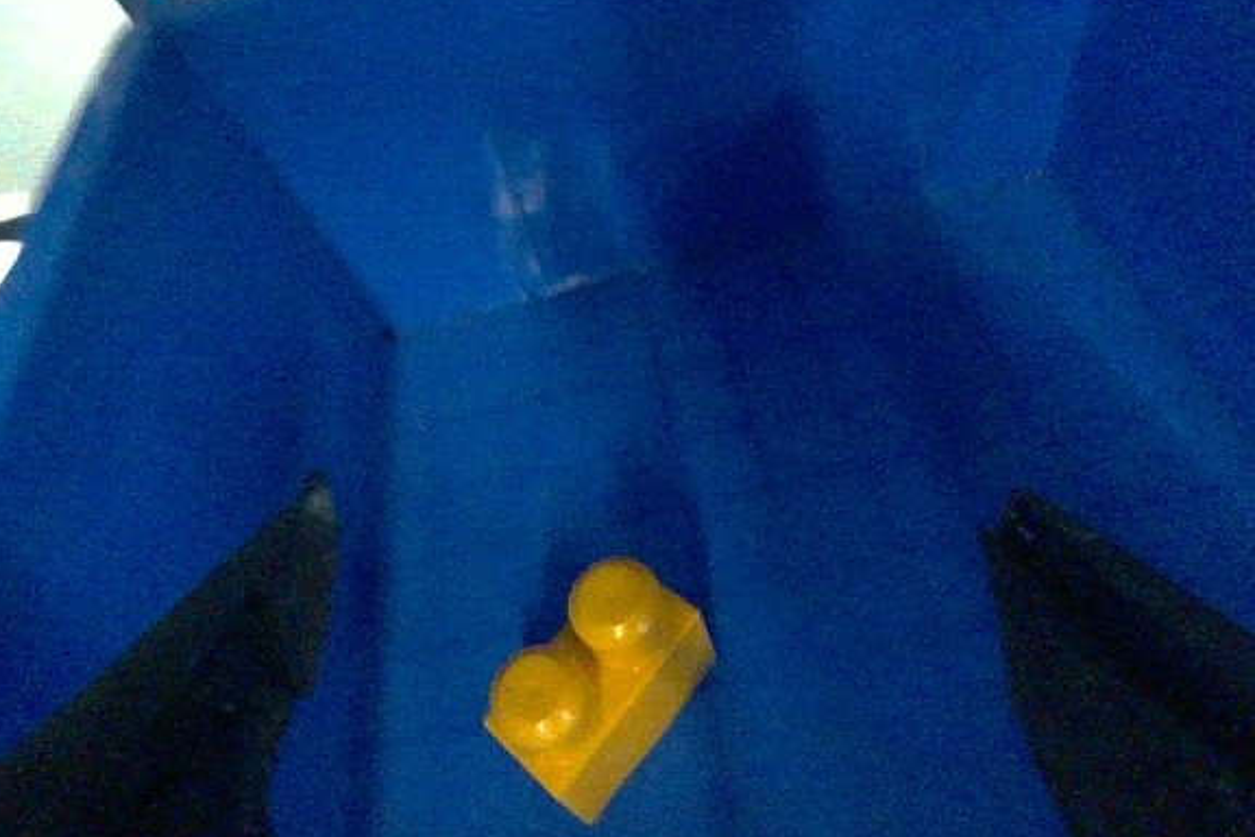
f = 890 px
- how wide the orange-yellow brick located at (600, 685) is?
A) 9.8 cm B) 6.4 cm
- B)
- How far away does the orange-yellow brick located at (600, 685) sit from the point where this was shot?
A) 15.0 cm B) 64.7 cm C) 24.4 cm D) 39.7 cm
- C)
